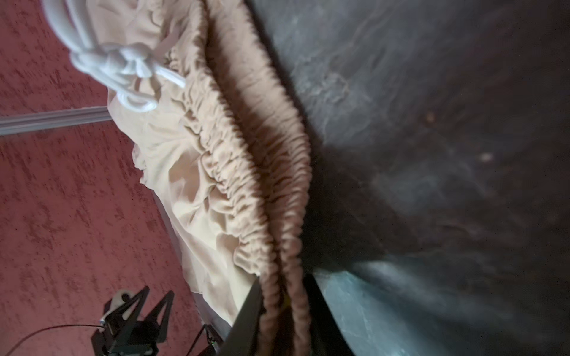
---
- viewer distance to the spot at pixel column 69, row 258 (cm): 60.1
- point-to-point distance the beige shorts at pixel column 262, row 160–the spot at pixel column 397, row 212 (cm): 5.7
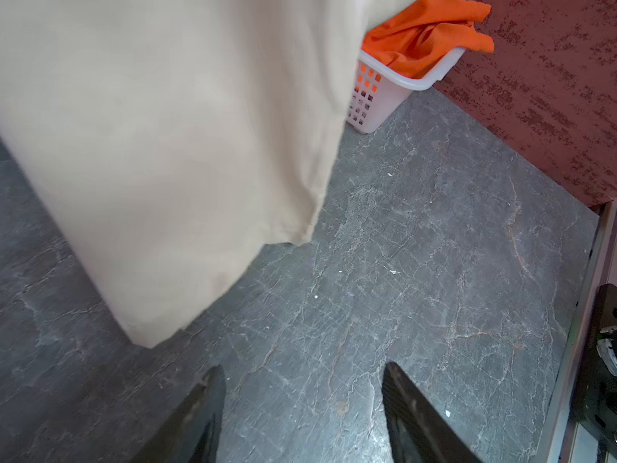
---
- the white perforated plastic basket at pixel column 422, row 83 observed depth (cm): 29.0
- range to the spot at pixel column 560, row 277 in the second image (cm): 35.4
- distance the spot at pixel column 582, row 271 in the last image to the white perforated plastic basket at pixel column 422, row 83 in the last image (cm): 33.7
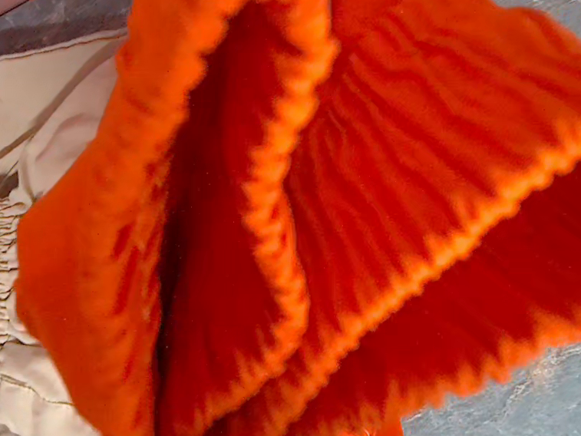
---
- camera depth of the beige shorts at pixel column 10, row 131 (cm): 36.7
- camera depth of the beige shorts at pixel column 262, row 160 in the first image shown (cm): 9.2
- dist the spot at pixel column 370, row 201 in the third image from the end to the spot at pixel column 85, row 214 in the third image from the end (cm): 88.6
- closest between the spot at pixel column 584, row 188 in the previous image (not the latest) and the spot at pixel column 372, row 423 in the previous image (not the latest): spot at pixel column 372, row 423 in the previous image (not the latest)
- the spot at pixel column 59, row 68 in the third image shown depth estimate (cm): 35.2
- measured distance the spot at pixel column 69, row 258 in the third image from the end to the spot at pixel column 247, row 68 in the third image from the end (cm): 85.9
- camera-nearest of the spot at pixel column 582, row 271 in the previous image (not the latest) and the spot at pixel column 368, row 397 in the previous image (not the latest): spot at pixel column 368, row 397 in the previous image (not the latest)
